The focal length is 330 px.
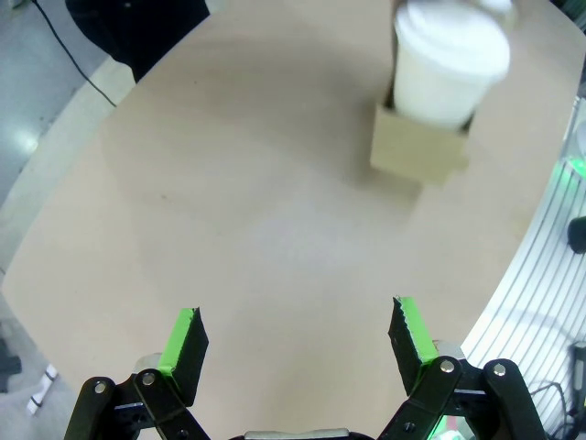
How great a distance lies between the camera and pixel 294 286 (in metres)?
0.403

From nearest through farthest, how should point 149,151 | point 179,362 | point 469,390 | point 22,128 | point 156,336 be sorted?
point 469,390
point 179,362
point 156,336
point 149,151
point 22,128

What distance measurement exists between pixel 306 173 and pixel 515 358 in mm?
543

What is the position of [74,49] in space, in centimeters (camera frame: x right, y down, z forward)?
(-134.5, -108.3, 152.2)

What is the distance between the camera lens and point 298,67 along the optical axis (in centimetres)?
45.1

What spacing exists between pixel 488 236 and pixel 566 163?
433 mm

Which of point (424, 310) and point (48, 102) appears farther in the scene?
point (48, 102)

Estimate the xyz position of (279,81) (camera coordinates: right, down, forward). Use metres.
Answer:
(-0.019, -0.207, 0.448)

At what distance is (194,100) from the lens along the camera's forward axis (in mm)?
446

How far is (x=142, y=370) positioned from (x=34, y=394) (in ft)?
6.365

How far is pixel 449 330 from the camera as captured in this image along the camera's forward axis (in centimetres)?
39.1

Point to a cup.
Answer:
(449, 64)

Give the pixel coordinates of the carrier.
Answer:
[423,148]

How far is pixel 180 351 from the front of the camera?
0.358ft

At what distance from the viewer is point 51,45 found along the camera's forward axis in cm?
154.4

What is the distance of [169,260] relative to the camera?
41.1 centimetres

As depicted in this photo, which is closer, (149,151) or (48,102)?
(149,151)

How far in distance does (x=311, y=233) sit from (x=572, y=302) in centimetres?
62.6

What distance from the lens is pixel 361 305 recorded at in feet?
1.306
